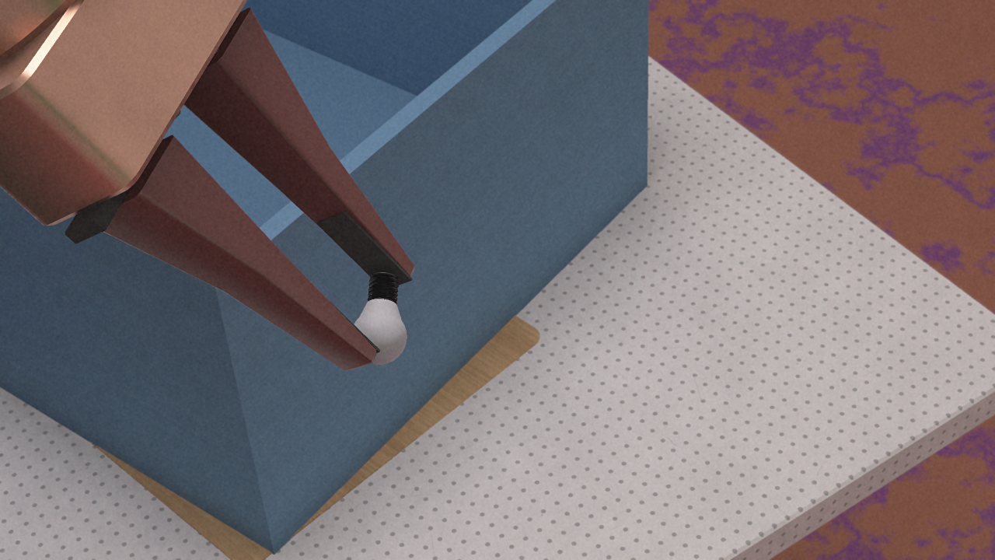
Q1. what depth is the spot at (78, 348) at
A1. 106.4 centimetres

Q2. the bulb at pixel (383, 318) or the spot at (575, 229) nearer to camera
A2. the bulb at pixel (383, 318)

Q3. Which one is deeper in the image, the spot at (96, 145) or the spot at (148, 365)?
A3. the spot at (148, 365)

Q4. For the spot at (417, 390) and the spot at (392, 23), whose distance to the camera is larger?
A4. the spot at (392, 23)

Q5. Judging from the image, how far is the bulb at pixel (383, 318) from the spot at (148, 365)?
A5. 36.0 centimetres

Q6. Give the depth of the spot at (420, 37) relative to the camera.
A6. 132.9 centimetres

